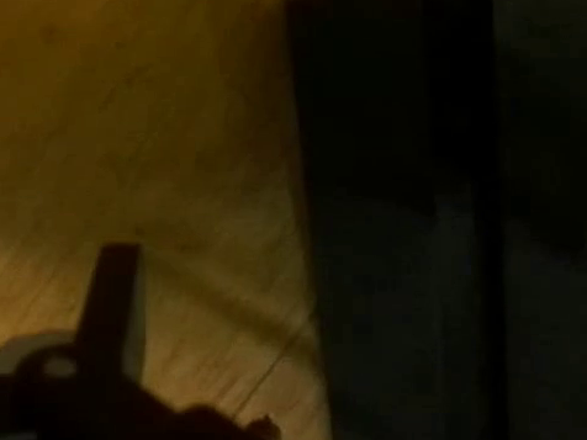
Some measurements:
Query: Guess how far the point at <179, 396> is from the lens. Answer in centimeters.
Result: ~21.6 cm.
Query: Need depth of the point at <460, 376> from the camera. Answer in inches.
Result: ~8.0 in.
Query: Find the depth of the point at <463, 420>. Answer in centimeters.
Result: ~20.7 cm.
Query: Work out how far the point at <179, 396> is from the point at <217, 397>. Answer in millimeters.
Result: ~9 mm.
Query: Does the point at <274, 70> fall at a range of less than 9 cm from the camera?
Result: No.
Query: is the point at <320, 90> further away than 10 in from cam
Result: No.
